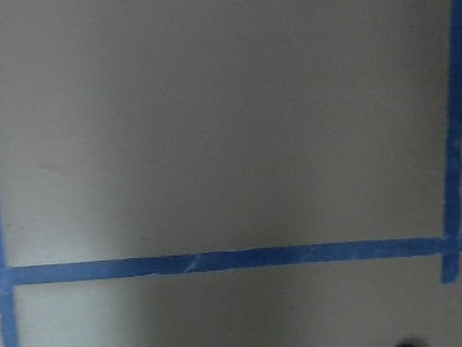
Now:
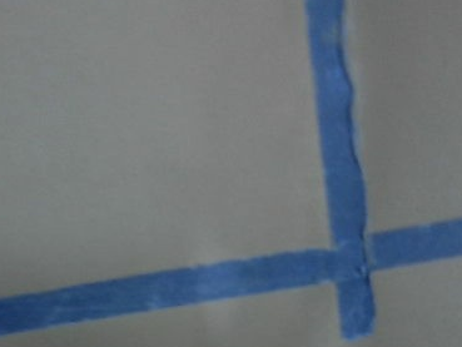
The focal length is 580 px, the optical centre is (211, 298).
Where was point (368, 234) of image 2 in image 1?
[460, 233]
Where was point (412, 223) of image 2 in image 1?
out of view
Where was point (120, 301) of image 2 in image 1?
[338, 253]
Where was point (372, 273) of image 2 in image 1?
[460, 252]
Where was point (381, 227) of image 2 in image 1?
out of view
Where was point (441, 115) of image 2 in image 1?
out of view
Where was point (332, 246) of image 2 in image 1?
[443, 236]
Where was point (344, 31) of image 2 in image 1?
[460, 140]
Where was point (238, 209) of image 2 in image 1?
[401, 215]
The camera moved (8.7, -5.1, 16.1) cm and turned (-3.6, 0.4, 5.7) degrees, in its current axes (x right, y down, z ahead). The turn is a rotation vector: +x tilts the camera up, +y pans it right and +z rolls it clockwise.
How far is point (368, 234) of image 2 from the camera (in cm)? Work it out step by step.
Match in image 1: (460, 233)
Lens distortion: small
Without the rotation = (460, 233) rotated by (3.6, -0.4, -5.7) degrees = (448, 172)
Disparity in x = 448 − 368 = 80 px
Pixels from centre = 448 − 211 = 237 px
Depth = (focal length × move right − pixels from centre × move ahead) / disparity = (580 × 8.7 − 237 × 16.1) / 80 = (5046 − 3815.7) / 80 = 1230.3 / 80 = 15.4 cm
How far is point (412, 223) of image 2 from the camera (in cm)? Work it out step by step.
Match in image 1: out of view, so can't triangulate
Estimated depth ≈ 14.9 cm
